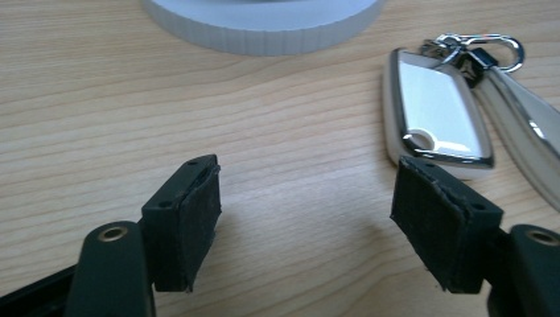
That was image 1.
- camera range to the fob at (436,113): 12.5 centimetres
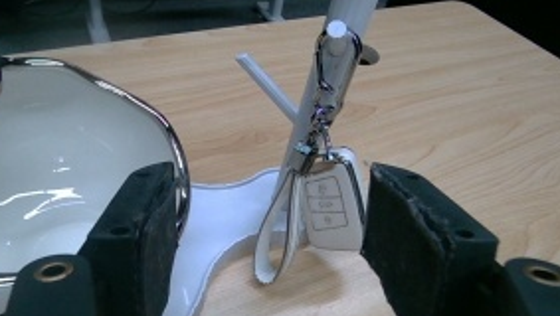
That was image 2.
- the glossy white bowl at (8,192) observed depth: 21.7 centimetres
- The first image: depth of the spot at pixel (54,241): 10.3 centimetres
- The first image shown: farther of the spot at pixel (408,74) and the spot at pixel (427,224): the spot at pixel (408,74)
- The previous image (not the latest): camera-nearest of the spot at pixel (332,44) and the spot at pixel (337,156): the spot at pixel (337,156)
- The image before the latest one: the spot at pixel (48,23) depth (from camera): 16.6 centimetres
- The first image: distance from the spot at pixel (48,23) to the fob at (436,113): 21.6 centimetres
